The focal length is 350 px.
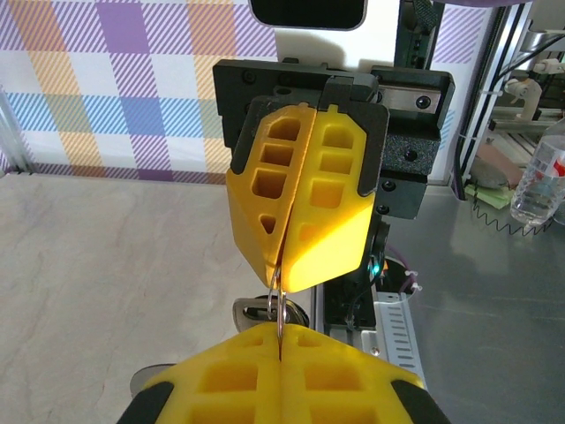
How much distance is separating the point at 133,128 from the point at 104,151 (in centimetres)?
10.8

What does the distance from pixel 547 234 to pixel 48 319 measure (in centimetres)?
83.3

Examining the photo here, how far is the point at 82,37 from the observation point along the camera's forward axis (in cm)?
68.3

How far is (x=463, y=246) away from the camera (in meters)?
0.60

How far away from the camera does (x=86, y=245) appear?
1.960ft

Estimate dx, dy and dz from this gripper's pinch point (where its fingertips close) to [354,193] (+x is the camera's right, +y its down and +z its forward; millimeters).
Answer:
(23, -41, 16)

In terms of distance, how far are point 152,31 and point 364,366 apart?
2.474ft

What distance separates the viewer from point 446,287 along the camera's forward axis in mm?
525

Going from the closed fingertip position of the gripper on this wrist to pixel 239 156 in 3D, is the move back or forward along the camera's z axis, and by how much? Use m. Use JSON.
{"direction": "forward", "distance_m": 0.028}

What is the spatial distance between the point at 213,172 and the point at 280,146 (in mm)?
735

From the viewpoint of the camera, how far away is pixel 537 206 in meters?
0.63

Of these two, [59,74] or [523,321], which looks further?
[59,74]

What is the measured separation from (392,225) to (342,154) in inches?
22.27

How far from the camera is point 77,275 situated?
541 millimetres

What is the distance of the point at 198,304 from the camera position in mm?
499

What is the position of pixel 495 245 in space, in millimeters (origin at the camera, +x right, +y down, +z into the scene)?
(383, 56, 603)

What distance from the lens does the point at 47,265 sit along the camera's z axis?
0.56m

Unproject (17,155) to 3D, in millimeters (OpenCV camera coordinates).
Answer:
(-632, -139, 833)

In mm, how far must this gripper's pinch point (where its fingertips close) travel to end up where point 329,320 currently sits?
396

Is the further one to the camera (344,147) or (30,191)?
(30,191)

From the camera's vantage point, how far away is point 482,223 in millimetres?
654

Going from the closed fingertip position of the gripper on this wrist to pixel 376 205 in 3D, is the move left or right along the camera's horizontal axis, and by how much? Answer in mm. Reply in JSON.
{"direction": "right", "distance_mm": 48}

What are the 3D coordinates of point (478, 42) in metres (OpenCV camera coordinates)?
(0.360, -0.304, 0.612)

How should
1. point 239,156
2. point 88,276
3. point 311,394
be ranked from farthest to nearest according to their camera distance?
point 88,276 → point 239,156 → point 311,394

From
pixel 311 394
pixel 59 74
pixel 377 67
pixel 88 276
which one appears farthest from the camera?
pixel 59 74

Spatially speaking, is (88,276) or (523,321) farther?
(88,276)

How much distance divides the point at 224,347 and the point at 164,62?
736 mm
